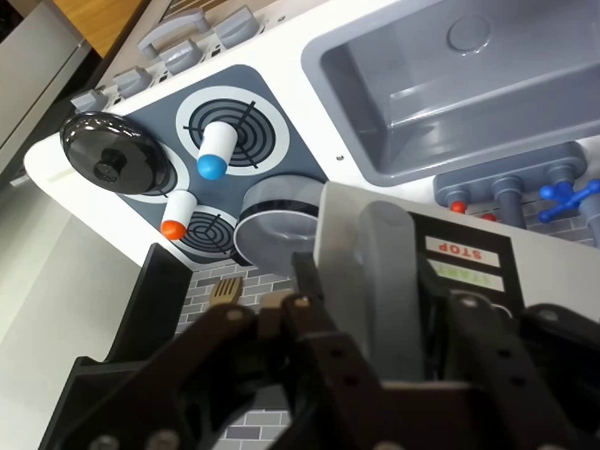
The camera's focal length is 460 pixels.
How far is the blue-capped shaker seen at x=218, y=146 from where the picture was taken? approximately 450 mm
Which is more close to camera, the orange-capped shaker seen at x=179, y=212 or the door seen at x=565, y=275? the door
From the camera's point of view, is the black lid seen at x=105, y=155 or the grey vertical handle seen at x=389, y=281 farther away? the black lid
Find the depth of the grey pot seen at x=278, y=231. approximately 586 mm
